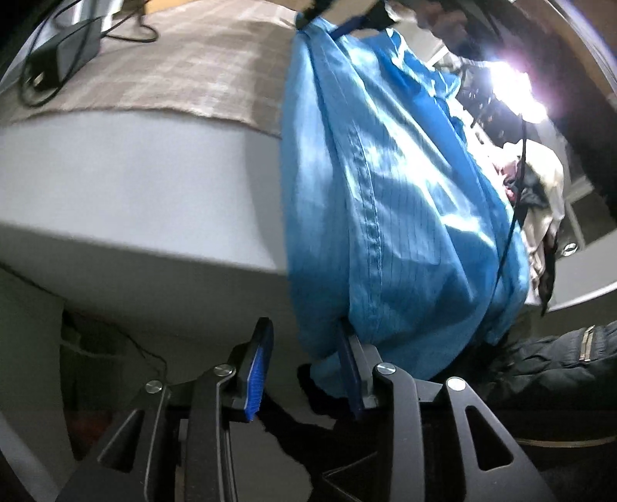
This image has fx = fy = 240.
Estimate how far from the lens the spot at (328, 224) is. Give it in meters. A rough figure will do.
Somewhere near 0.10 m.

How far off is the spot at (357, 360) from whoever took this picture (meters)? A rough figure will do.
0.08 m or so.

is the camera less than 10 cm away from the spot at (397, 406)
yes

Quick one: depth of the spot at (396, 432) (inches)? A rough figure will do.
Roughly 2 in.

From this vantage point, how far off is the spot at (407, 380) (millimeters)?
It's 66 mm away.

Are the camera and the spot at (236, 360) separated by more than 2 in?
yes

